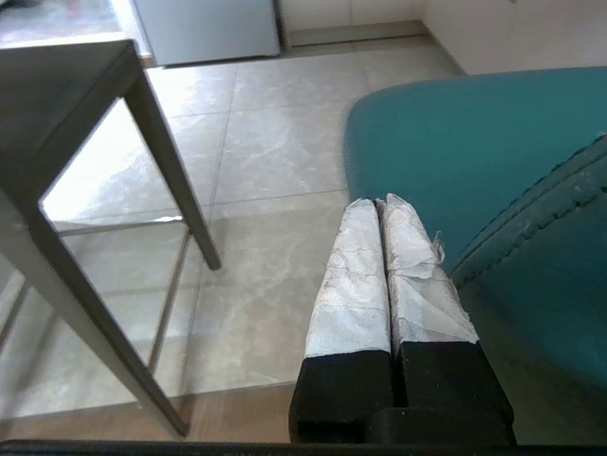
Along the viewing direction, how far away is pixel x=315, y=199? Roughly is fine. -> roughly 128 centimetres
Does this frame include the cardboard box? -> no
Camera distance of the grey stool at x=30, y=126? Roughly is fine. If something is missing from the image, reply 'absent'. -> roughly 50 centimetres
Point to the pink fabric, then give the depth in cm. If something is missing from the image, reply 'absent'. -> absent
